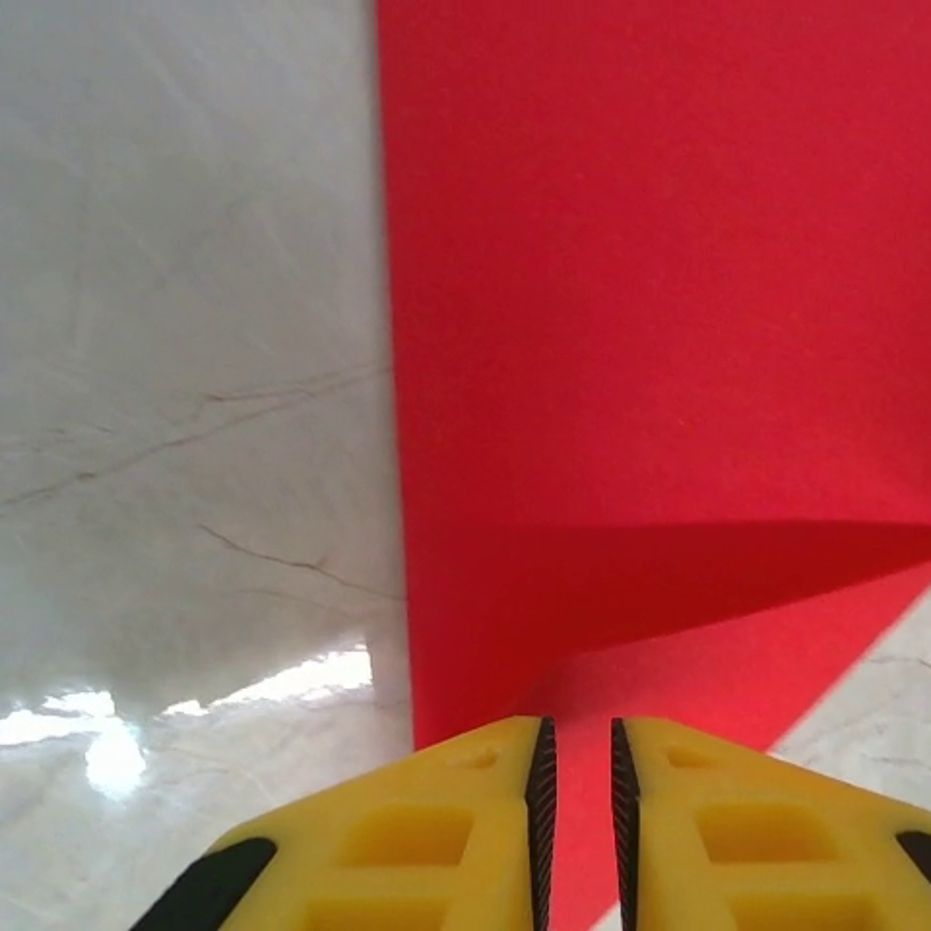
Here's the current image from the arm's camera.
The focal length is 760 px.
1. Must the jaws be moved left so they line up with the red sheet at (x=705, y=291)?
no
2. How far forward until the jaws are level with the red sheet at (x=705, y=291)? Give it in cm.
5.4
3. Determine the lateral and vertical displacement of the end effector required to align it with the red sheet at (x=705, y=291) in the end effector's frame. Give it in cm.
right by 2.0 and up by 4.4
